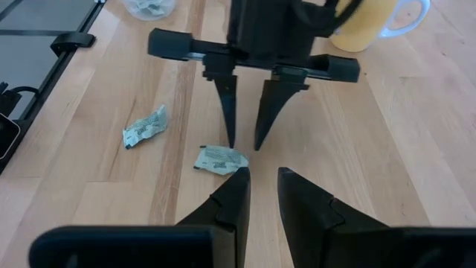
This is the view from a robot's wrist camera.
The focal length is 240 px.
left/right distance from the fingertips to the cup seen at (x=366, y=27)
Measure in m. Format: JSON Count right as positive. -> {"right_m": 0.157}
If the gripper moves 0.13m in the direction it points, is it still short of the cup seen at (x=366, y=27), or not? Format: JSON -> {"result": true}
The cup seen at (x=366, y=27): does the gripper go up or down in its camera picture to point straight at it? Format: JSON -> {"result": "up"}
